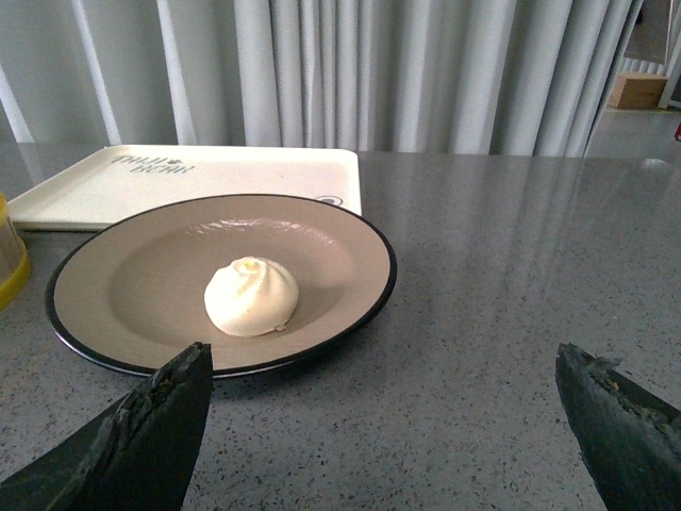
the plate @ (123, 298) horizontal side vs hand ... left
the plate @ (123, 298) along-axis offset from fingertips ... 15.3 cm
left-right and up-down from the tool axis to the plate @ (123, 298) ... 15.3 cm to the left / 9.2 cm down
